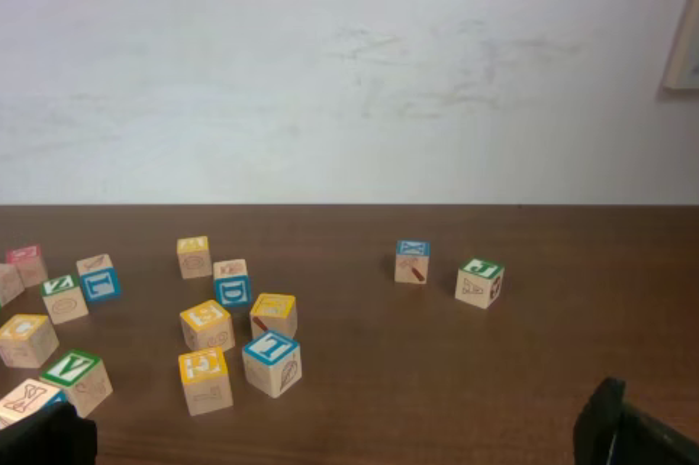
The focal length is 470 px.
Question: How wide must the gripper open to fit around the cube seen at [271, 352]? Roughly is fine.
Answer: About 4 cm.

